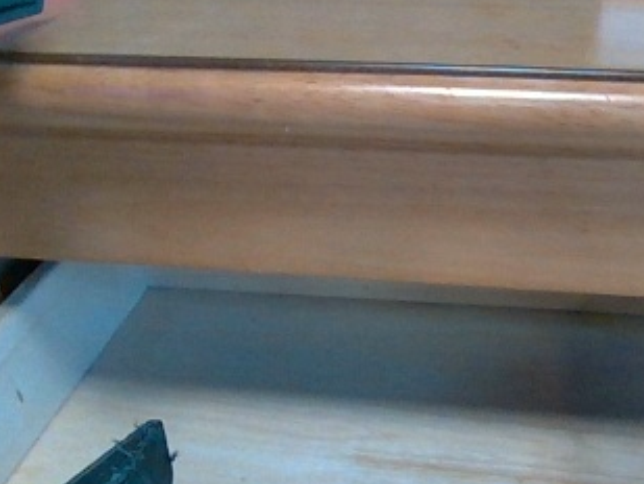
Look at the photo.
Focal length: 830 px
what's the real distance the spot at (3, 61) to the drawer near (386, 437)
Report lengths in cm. 24.6 cm
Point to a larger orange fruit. can't see any larger orange fruit
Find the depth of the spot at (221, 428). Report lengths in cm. 44.2 cm
